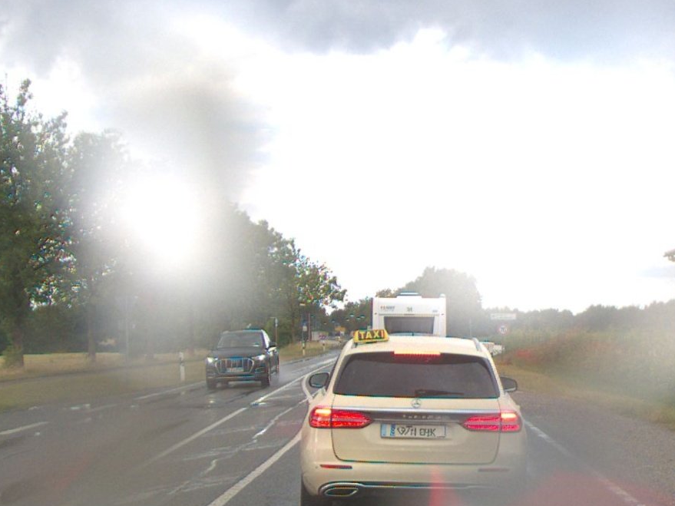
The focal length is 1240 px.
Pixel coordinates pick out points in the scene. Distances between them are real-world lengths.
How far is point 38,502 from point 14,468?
141 inches

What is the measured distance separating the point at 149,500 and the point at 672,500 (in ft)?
16.6

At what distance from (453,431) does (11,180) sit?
38792 millimetres

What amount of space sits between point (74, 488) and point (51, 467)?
8.51ft

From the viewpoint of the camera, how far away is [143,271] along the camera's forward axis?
68285mm

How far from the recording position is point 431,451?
907 cm

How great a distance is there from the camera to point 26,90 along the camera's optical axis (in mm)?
59117

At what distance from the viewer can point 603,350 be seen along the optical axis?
4961 cm

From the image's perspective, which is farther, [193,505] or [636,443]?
[636,443]

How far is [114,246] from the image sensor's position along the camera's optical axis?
6831 cm

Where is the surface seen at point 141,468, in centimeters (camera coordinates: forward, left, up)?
(1427, 224, -236)

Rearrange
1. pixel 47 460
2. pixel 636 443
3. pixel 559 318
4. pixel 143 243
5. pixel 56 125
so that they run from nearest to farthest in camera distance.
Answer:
pixel 47 460 < pixel 636 443 < pixel 56 125 < pixel 559 318 < pixel 143 243

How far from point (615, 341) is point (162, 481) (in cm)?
3546

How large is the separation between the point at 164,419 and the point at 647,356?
71.0ft

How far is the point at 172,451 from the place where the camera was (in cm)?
1638

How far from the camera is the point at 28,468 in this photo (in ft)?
49.1

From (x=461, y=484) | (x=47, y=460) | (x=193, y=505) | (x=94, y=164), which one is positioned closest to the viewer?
(x=461, y=484)

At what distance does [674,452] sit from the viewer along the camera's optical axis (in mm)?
17099

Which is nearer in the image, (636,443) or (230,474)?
(230,474)

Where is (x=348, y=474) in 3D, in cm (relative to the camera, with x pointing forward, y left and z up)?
(906, -8, -155)

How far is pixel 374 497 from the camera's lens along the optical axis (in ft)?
29.5

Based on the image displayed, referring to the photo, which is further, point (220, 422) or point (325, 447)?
point (220, 422)

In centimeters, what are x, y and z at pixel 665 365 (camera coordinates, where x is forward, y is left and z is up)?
(3693, -994, -323)
